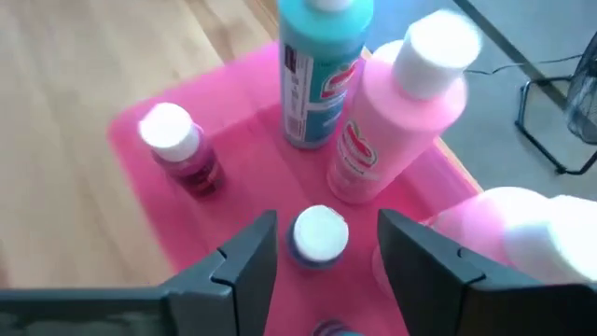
Camera-to-blue bottle at (318,236) range, in millimeters? The distance from the camera to the blue bottle at (318,236) is 146 millimeters.
is the point at (14,21) behind the point at (254,295) depth-wise
Yes or no? Yes
Which is at less depth: the point at (574,252) or the point at (358,269)? In the comparison between the point at (574,252) and the point at (358,269), the closer to the camera is the point at (574,252).
Estimate the camera's range to the point at (415,101). In millimeters, please. The z-distance from the camera to the point at (415,101) is 129 millimeters.
How far does the point at (303,165) lie from the point of view of this shot, in millimeters? Along the camera's viewing axis, the point at (303,165) is 267 millimeters out.
So how far away from us is the point at (247,81) in this picture, in millimeters? In camera coordinates, the point at (247,81) has a depth of 242 millimeters.
Between the blue bottle at (318,236) and the point at (14,21), how far is it, in millimeters? The blue bottle at (318,236) lies at a distance from the point at (14,21) of about 383 millimeters.
Could you work out the distance between the point at (303,165) and the point at (254,295), in millimeters? The actual distance between the point at (303,165) and the point at (254,295) is close to 199 millimeters.
